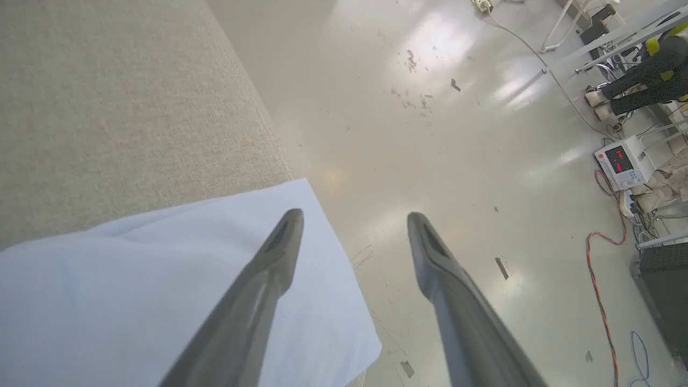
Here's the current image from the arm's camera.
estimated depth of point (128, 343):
13.6 cm
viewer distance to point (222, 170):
18.8 cm
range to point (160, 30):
20.5 cm
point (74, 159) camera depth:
14.8 cm
